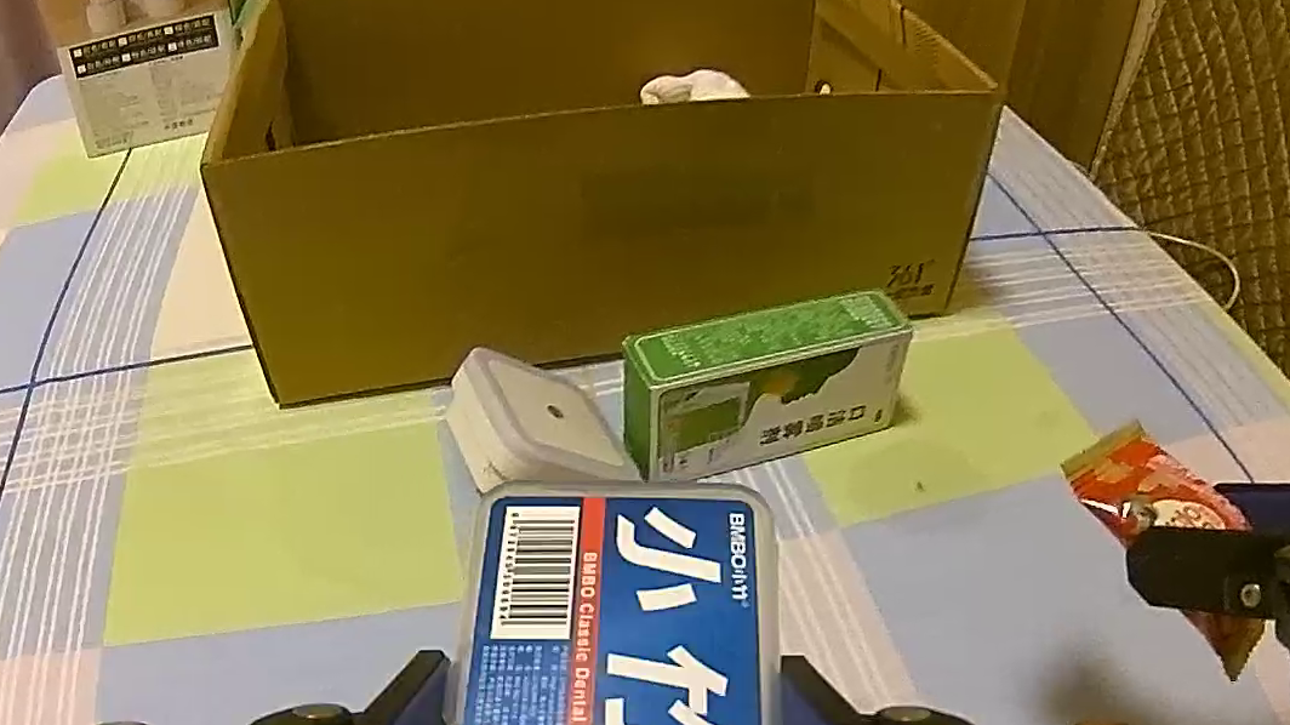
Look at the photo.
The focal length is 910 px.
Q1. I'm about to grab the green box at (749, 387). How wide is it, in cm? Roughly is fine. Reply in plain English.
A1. About 6 cm across.

